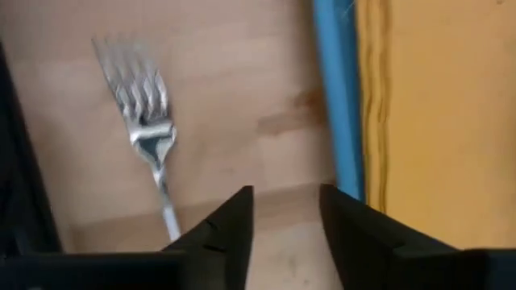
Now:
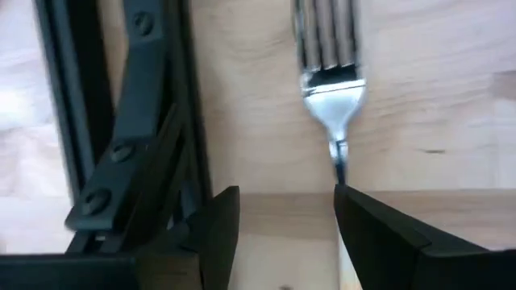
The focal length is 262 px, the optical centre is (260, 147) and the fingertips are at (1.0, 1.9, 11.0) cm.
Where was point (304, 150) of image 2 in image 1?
[134, 181]
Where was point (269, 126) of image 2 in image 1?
[104, 164]
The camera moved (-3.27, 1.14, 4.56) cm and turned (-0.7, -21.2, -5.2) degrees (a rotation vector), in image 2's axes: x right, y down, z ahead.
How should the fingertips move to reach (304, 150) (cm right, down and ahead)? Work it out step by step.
In image 1: (134, 181)
Lens distortion: small
With the camera's turn undone = (134, 181) rotated by (0.7, 21.2, 5.2) degrees = (237, 168)
Disparity in x = 237 - 304 = -67 px
Pixels from centre = 237 - 260 = -23 px
Depth = (focal length · move right - pixels from centre · move ahead) / disparity = (262 · (-3.27) - (-23) · 4.56) / (-67) = (-856.74 - (-104.88)) / (-67) = -751.86 / (-67) = 11.2 cm
Right of the camera = (x - centre x) · depth / focal length = (304 - 260) · 11.2 / 262 = 1.9 cm
Down from the camera = (y - centre y) · depth / focal length = (150 - 147) · 11.2 / 262 = 0.1 cm
Offset = (right, down, depth) - fingertips = (1.9, 0.1, 11.2) - (1.0, 1.9, 11.0) = (0.9, -1.8, 0.2) cm
Between the fingers? maybe
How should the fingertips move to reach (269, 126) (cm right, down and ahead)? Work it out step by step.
In image 1: (104, 164)
Lens distortion: small
With the camera's turn undone = (104, 164) rotated by (0.7, 21.2, 5.2) degrees = (215, 150)
Disparity in x = 215 - 269 = -54 px
Pixels from centre = 215 - 260 = -45 px
Depth = (focal length · move right - pixels from centre · move ahead) / disparity = (262 · (-3.27) - (-45) · 4.56) / (-54) = (-856.74 - (-205.2)) / (-54) = -651.54 / (-54) = 12.1 cm
Right of the camera = (x - centre x) · depth / focal length = (269 - 260) · 12.1 / 262 = 0.4 cm
Down from the camera = (y - centre y) · depth / focal length = (126 - 147) · 12.1 / 262 = -1.0 cm
Offset = (right, down, depth) - fingertips = (0.4, -1.0, 12.1) - (1.0, 1.9, 11.0) = (-0.6, -2.9, 1.1) cm
Between the fingers? no
